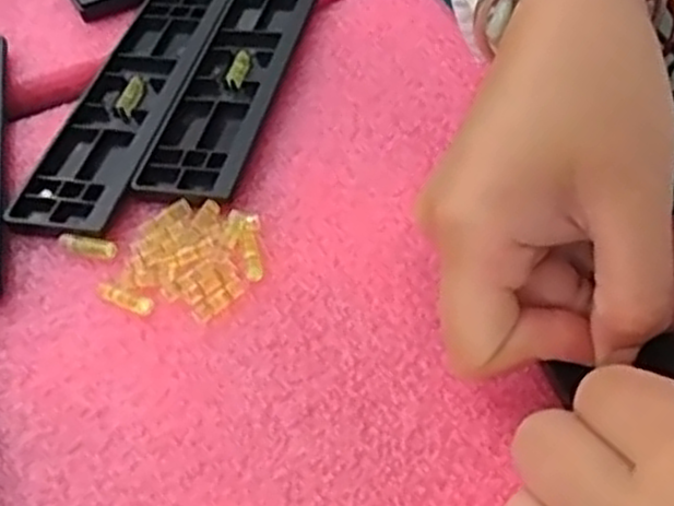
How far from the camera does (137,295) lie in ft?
0.990

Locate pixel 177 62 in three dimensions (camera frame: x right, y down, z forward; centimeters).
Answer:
(-7.2, -8.6, 38.0)

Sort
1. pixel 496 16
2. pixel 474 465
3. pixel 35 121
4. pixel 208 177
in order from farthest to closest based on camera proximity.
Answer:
1. pixel 35 121
2. pixel 208 177
3. pixel 496 16
4. pixel 474 465

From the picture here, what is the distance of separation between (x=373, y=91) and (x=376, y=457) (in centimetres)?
17.3

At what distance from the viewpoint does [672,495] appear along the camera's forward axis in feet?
0.547

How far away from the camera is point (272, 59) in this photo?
1.226 feet

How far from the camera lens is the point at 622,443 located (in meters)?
0.188

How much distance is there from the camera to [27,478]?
264 millimetres

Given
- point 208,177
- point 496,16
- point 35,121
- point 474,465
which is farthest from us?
point 35,121

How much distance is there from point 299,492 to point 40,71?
0.250 metres

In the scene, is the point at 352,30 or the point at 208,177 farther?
the point at 352,30

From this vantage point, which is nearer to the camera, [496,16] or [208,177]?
[496,16]

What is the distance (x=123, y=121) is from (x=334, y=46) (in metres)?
0.102

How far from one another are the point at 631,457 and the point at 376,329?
4.58 inches

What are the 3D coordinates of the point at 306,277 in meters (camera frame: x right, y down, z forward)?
(-0.011, 0.008, 0.303)

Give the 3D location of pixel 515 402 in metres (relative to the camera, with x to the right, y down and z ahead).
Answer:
(0.056, 0.047, 0.265)

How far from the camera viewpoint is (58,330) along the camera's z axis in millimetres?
299

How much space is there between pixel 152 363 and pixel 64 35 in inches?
8.15

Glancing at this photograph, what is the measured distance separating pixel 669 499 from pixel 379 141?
0.682 ft

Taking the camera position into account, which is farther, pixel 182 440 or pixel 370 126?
pixel 370 126

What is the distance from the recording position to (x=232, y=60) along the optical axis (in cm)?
38.2

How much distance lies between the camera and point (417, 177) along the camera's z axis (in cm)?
33.2

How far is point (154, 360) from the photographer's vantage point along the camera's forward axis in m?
0.287
